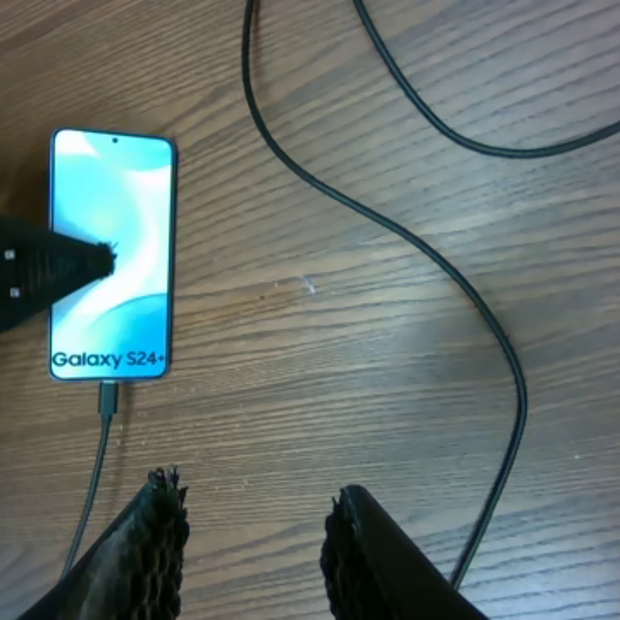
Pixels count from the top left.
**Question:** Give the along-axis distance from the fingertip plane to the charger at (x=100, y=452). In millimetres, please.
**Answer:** 246

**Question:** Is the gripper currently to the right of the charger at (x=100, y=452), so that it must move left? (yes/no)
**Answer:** yes

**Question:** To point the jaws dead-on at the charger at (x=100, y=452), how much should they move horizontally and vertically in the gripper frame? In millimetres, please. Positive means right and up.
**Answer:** [-121, -187]

